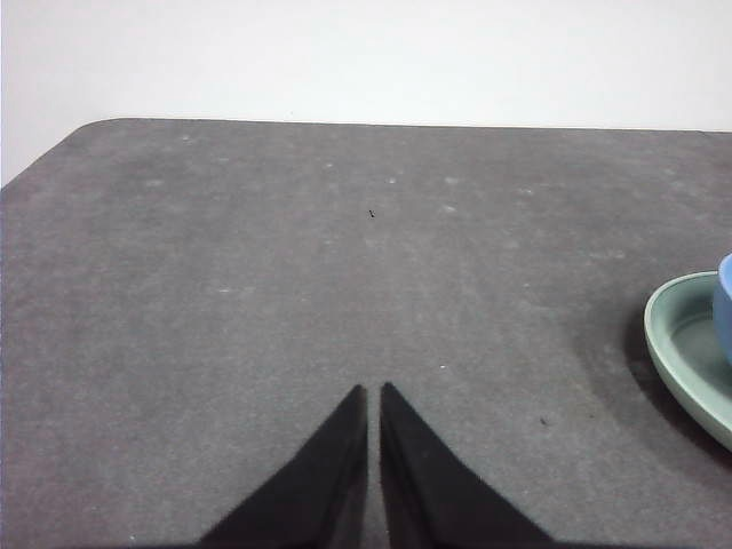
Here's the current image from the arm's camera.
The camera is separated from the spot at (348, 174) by 553 millimetres.
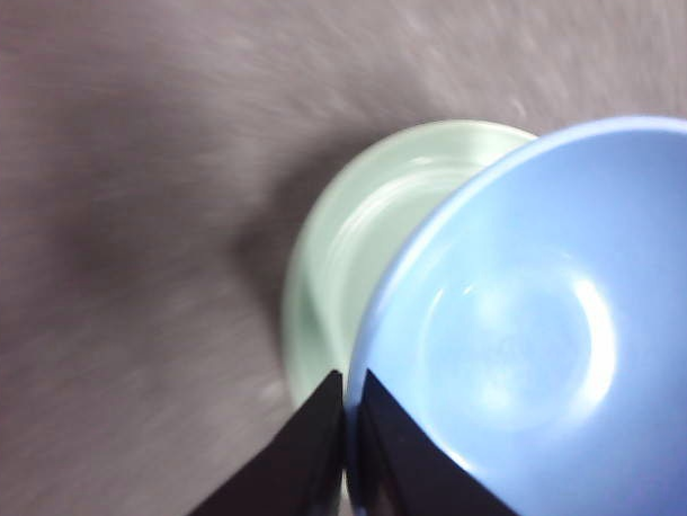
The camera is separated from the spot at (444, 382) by 154 millimetres.
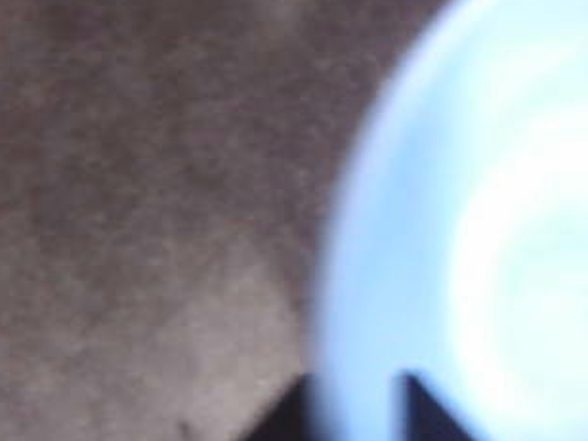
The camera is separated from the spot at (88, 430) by 163 millimetres.
